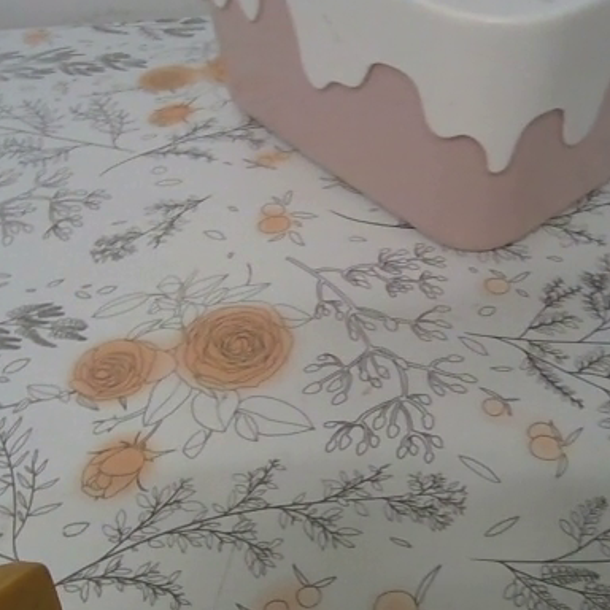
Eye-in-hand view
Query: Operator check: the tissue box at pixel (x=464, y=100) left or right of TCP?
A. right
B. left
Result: A. right
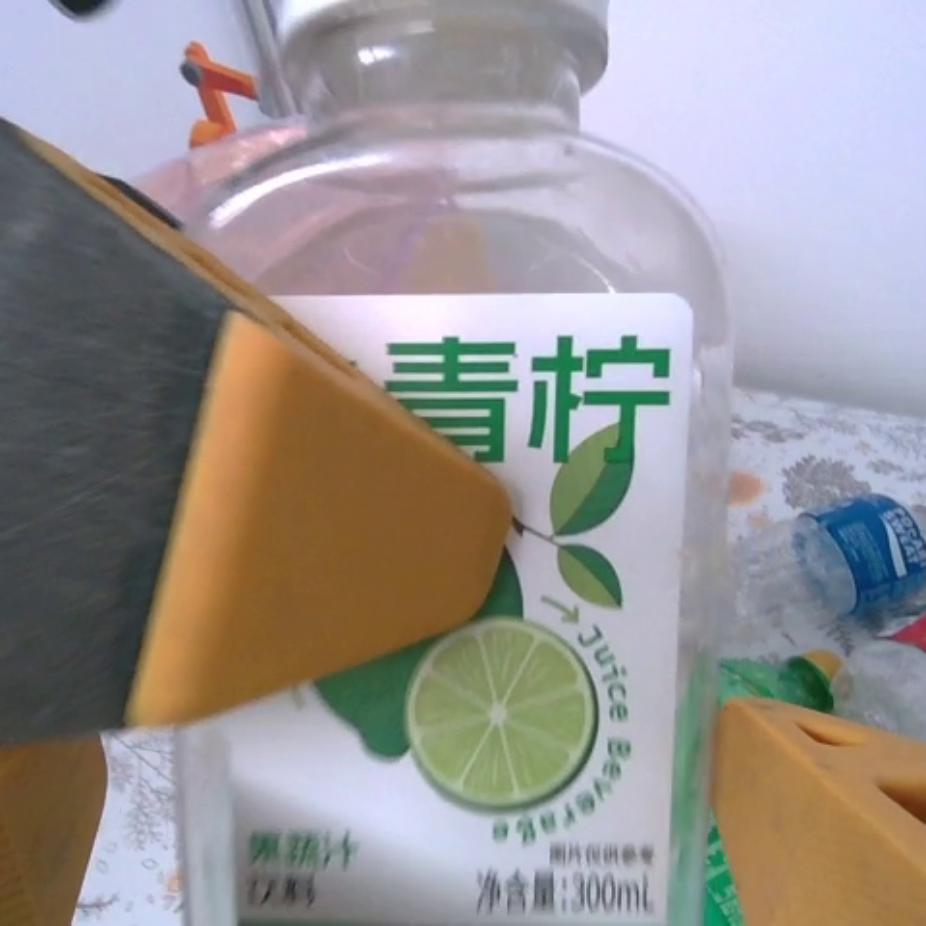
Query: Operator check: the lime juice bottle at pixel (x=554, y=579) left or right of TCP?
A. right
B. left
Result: A. right
